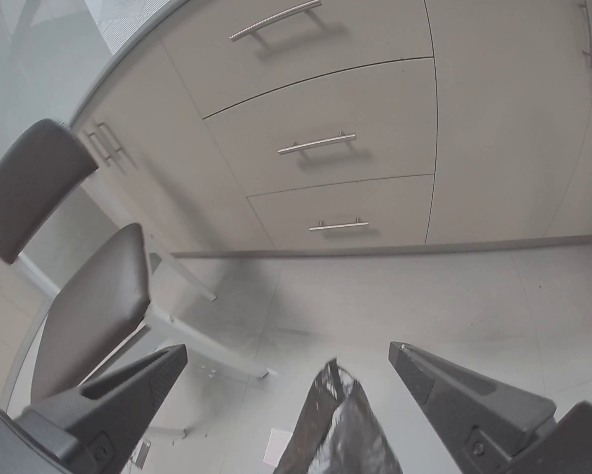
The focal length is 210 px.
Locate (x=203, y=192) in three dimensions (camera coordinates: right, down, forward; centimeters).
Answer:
(-26.3, -12.9, 57.4)

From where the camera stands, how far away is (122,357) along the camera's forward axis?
241 millimetres

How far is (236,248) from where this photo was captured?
757 millimetres

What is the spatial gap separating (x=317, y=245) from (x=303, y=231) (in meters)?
0.068

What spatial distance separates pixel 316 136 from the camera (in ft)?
1.296

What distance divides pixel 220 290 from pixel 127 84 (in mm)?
741

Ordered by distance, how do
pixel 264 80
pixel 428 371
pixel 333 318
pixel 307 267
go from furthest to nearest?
pixel 307 267
pixel 333 318
pixel 264 80
pixel 428 371

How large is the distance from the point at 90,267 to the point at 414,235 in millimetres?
807

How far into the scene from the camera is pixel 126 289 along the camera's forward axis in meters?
0.252

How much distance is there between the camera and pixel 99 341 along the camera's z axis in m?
0.207

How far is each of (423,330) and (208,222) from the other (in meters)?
0.715

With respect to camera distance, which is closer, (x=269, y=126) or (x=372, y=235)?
(x=269, y=126)

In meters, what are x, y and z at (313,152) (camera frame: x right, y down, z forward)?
(0.037, -0.172, 0.423)

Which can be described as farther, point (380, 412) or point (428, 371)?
point (380, 412)

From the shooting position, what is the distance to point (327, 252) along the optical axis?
756 millimetres

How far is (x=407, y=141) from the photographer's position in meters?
0.358

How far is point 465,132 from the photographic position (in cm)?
31.0

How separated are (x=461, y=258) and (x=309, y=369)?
56.9 centimetres

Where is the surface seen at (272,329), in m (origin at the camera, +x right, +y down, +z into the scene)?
(-0.071, 0.288, 0.633)

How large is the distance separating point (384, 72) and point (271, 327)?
689 mm

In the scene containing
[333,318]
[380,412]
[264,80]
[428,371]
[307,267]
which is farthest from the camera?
[307,267]

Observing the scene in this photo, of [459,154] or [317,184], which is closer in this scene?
[459,154]

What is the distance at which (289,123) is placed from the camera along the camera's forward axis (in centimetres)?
38.4
